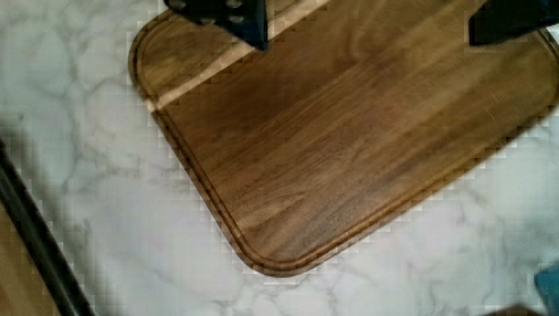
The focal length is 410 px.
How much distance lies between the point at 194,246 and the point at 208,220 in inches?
1.20

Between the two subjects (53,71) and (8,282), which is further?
(53,71)

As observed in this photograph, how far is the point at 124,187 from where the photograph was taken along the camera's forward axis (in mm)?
433

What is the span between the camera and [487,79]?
42.0cm

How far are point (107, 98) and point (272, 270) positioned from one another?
257 mm

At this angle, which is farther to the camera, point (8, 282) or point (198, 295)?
point (198, 295)

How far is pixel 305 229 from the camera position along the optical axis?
40.5 cm

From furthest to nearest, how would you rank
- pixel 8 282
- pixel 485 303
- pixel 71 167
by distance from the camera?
1. pixel 71 167
2. pixel 485 303
3. pixel 8 282

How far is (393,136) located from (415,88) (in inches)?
2.17

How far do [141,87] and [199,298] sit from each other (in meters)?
0.230

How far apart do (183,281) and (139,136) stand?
0.160 metres

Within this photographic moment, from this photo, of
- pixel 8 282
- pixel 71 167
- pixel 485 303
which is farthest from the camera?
pixel 71 167

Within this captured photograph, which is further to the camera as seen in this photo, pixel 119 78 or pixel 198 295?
pixel 119 78

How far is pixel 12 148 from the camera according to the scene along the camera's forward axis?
44.4 cm

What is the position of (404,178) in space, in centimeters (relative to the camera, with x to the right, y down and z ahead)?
(11.9, 2.5, 40.8)

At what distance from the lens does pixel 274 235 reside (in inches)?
15.96

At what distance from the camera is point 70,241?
0.428m

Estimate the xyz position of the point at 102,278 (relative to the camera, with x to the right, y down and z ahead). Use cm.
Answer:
(-19.0, 12.9, 42.2)

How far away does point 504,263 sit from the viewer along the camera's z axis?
40.8cm

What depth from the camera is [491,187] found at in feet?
1.366

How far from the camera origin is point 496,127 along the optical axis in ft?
1.359

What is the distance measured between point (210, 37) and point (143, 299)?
28.3 cm

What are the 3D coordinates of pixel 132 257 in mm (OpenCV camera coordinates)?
(-159, 108, 423)
